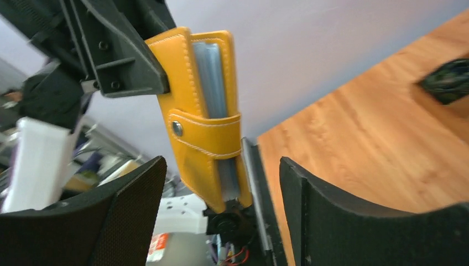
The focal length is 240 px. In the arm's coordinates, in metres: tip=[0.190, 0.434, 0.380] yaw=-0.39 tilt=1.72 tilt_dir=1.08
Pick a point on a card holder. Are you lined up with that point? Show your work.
Card holder: at (202, 136)
Where the gripper would land if it went straight down: (222, 162)
Gap right in the picture ≈ 0.009 m (measured parallel to the ground, though from here the point appears left of the landing spot)
Gap up in the picture ≈ -0.008 m (measured parallel to the ground, though from here the point appears above the landing spot)
Picture right, in the arm's axes = (cos(yaw), sin(yaw)) = (cos(-0.39), sin(-0.39)) = (0.925, -0.380)
Picture up, in the arm's axes = (-sin(yaw), cos(yaw)) = (0.380, 0.925)
Move = gap right × picture right + gap up × picture up = 0.009 × (0.925, -0.380) + (-0.008) × (0.380, 0.925) = (0.005, -0.011) m
Goal = tip + move = (0.190, 0.434) + (0.005, -0.011) = (0.195, 0.423) m
Distance to move = √(0.005² + (-0.011)²) = 0.012 m
Lined up (within 0.02 m)? 0.012 < 0.02, so yes
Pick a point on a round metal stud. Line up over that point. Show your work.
Round metal stud: at (176, 124)
Where the gripper would land if it went straight down: (222, 162)
Gap right in the picture ≈ -0.008 m
Gap up in the picture ≈ 0.006 m
Picture right, in the arm's axes = (cos(yaw), sin(yaw)) = (cos(-0.39), sin(-0.39)) = (0.925, -0.380)
Picture up, in the arm's axes = (-sin(yaw), cos(yaw)) = (0.380, 0.925)
Move = gap right × picture right + gap up × picture up = -0.008 × (0.925, -0.380) + 0.006 × (0.380, 0.925) = (-0.005, 0.009) m
Goal = tip + move = (0.190, 0.434) + (-0.005, 0.009) = (0.185, 0.443) m
Distance to move = √((-0.005)² + 0.009²) = 0.010 m
Lined up already (within 0.02 m)? 0.010 < 0.02, so yes
